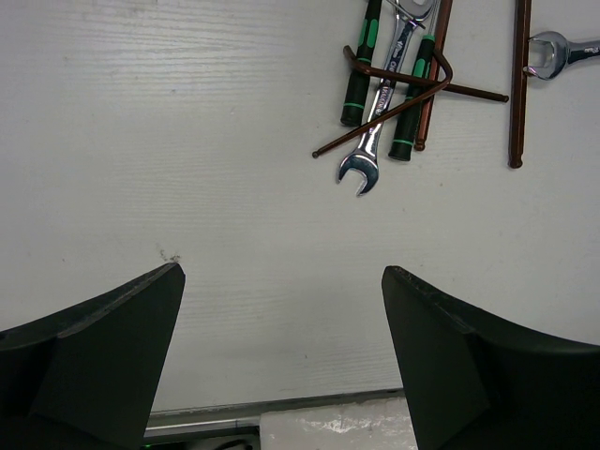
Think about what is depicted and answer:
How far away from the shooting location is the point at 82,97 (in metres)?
0.262

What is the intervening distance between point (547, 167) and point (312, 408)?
30.5 centimetres

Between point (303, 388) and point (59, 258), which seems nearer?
point (59, 258)

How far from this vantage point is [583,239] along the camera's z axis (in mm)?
343

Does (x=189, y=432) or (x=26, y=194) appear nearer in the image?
(x=26, y=194)

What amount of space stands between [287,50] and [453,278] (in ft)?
0.790

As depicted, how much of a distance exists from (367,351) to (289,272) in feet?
0.347

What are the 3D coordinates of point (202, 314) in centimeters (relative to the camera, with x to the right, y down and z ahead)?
(-7.9, 7.0, 30.6)

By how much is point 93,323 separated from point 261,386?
0.880 feet

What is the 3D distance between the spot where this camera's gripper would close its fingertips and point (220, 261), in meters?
0.160

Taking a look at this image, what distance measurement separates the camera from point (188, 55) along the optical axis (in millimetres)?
267

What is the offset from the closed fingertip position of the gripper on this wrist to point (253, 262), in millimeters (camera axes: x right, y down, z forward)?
(-30, 10, 154)

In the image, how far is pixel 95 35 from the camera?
25.6 centimetres

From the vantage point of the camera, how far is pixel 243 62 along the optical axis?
273mm

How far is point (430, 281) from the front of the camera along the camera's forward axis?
329mm

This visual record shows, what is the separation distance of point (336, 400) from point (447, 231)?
18.6cm

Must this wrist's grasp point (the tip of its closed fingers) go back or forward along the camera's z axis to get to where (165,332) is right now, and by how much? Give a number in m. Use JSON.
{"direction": "back", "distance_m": 0.018}

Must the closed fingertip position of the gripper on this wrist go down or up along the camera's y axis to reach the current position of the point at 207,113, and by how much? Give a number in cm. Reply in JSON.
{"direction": "up", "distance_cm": 10.5}

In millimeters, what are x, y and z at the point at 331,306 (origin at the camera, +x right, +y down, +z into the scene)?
(30, 66, 320)

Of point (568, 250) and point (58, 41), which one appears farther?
point (568, 250)

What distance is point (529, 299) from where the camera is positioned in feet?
1.140

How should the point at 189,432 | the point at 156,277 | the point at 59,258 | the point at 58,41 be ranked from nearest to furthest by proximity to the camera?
the point at 156,277, the point at 58,41, the point at 59,258, the point at 189,432

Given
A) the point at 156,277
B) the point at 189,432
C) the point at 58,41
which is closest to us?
the point at 156,277

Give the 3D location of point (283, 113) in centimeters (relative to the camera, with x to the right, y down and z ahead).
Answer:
(-1.0, -9.1, 28.4)

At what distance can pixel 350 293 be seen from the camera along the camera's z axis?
320mm

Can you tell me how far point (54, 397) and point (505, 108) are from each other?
1.166 ft

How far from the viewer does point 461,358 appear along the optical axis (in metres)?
0.081
